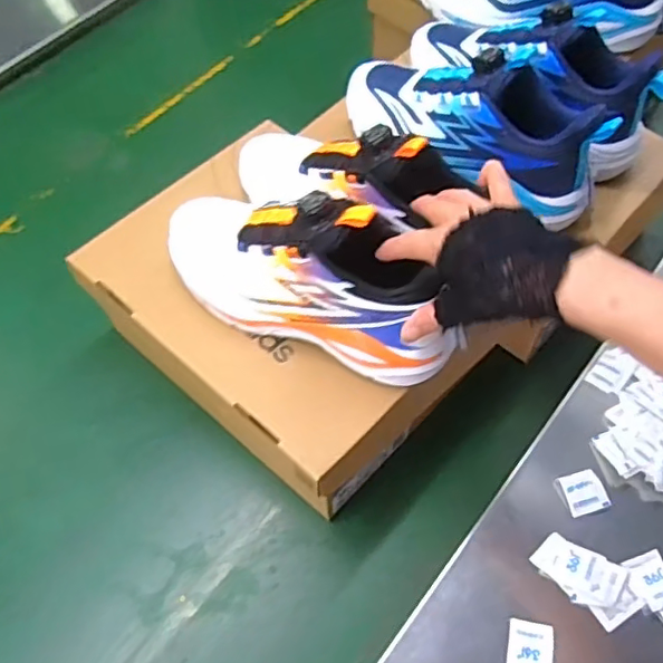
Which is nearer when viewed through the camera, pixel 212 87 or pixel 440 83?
pixel 440 83

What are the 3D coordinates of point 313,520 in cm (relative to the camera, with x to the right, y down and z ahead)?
(-1.6, 17.5, 59.1)

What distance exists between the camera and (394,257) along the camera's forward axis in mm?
472

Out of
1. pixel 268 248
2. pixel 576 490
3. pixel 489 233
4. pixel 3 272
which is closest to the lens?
pixel 489 233

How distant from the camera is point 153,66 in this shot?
977mm

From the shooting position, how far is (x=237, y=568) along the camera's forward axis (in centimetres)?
56.6

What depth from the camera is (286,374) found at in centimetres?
54.0

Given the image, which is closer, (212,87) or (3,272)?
(3,272)

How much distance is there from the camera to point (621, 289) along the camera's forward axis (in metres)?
0.36

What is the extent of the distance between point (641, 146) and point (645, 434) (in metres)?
0.28

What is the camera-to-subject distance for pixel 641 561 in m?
0.52

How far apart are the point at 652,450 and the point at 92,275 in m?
0.52

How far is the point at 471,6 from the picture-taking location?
0.74m

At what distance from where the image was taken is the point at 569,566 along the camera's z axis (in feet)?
1.71

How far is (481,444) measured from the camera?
61.7cm

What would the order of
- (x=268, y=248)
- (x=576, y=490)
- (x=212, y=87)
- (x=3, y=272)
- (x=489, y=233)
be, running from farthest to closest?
1. (x=212, y=87)
2. (x=3, y=272)
3. (x=576, y=490)
4. (x=268, y=248)
5. (x=489, y=233)

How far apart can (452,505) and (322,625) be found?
0.521ft

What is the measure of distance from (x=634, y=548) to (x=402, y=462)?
0.22 meters

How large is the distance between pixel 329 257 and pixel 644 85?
33.3cm

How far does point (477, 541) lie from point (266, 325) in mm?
261

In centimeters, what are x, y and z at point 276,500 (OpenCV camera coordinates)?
(-5.1, 16.0, 60.6)

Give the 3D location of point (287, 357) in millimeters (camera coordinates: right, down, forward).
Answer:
(-35, 24, 547)

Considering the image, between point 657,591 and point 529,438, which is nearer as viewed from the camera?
point 657,591
